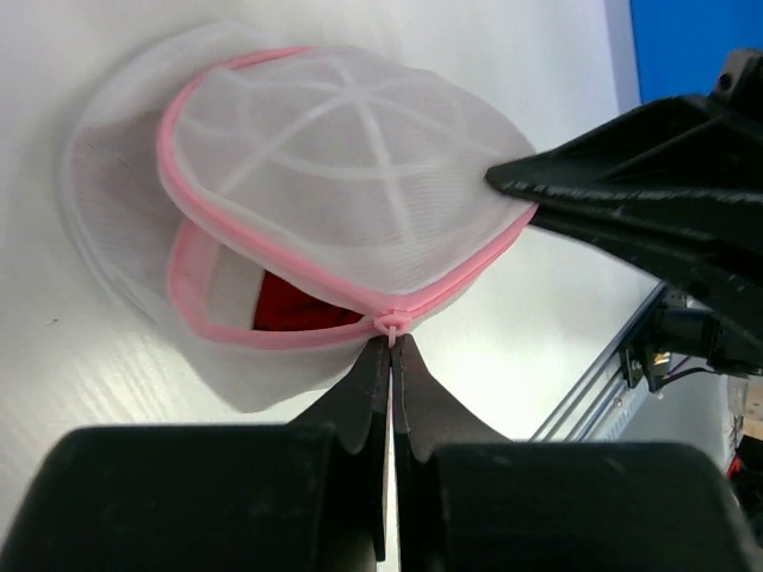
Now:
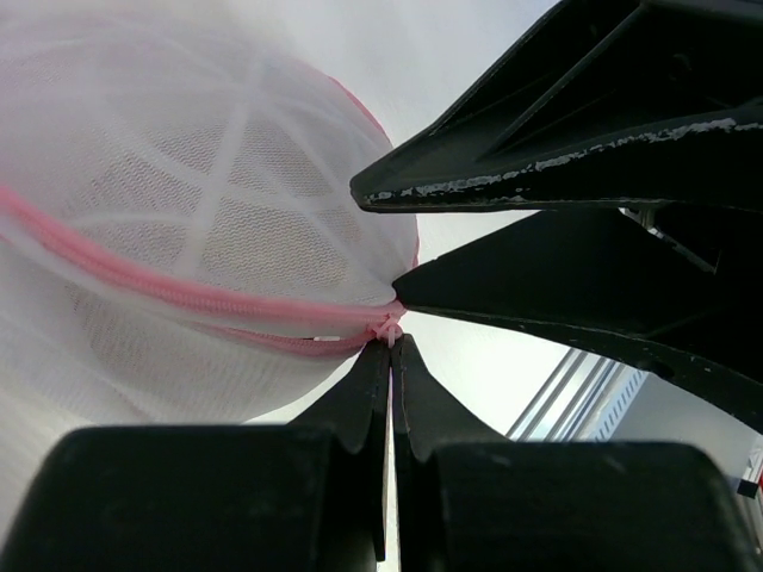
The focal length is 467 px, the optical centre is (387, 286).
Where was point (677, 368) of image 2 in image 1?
moved
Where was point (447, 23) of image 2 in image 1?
[516, 80]
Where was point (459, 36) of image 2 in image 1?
[524, 93]
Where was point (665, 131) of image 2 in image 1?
moved
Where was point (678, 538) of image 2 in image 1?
on the gripper
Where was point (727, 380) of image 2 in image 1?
moved
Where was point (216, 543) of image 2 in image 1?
on the gripper
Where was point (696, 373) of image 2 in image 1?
moved
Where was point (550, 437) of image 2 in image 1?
on the gripper
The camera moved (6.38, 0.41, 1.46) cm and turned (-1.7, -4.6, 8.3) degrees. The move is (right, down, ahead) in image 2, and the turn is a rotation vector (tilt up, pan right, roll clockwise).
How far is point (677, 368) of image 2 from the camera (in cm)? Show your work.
Same point in image 1: it moved, so can't triangulate
Depth ≈ 12.1 cm
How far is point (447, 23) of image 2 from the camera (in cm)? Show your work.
Same point in image 1: (516, 80)
Lens distortion: small
Corrected for the turn = (516, 80) rotated by (1.7, 4.6, -8.3) degrees = (526, 38)
Parallax in x = 526 - 447 = 79 px
Pixels from centre = 526 - 387 = 139 px
Depth = (focal length · move right - pixels from centre · move ahead) / parallax = (467 · 6.38 - 139 · 1.46) / 79 = (2979.46 - 202.94) / 79 = 2776.52 / 79 = 35.1 cm
